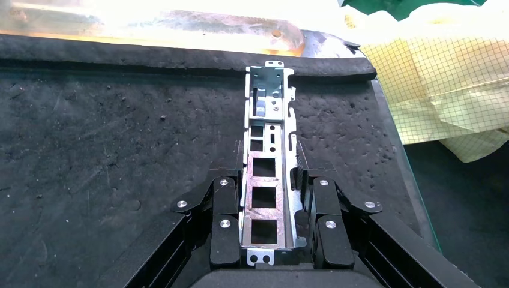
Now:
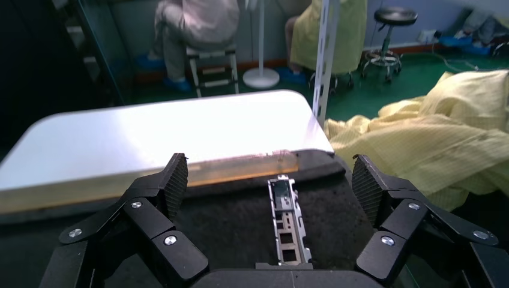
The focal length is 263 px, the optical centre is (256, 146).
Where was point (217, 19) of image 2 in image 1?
out of view
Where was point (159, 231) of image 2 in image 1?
on the gripper
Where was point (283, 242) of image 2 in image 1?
[256, 173]
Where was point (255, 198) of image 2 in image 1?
[222, 89]
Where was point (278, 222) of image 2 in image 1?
[254, 138]
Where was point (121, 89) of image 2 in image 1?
out of view
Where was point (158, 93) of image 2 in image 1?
out of view
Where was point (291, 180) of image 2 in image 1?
[288, 71]
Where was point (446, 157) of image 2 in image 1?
out of view
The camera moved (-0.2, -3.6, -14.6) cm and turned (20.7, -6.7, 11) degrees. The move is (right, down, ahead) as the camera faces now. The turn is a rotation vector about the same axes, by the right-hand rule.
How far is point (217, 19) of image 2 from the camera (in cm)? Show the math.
Match in image 1: out of view, so can't triangulate
Depth ≈ 170.0 cm
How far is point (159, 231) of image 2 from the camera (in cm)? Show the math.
Match in image 1: it moves with the camera, so can't triangulate
Depth ≈ 8.7 cm
